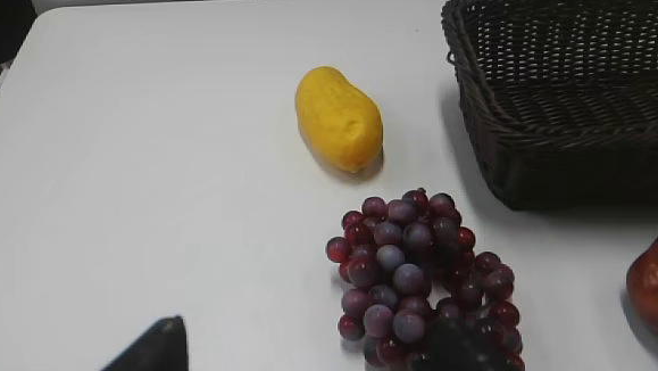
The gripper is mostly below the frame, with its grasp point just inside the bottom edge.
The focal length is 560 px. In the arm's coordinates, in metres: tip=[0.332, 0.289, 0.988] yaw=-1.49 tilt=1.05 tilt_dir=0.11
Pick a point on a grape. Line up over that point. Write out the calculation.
Grape: at (379, 316)
Spot straight below the gripper: below the picture
Gap right in the picture ≈ 0.038 m
Gap up in the picture ≈ 0.104 m
Picture right, in the arm's axes = (cos(yaw), sin(yaw)) = (cos(-1.49), sin(-1.49)) = (0.081, -0.997)
Picture up, in the arm's axes = (-sin(yaw), cos(yaw)) = (0.997, 0.081)
Move = gap right * picture right + gap up * picture up = 0.038 * (0.081, -0.997) + 0.104 * (0.997, 0.081) = (0.107, -0.029) m
New position = tip + move = (0.332, 0.289) + (0.107, -0.029) = (0.439, 0.260) m
Length of the move = sqrt(0.107^2 + (-0.029)^2) = 0.111 m
Already lined up (within 0.02 m)? 0.111 >= 0.02, so no
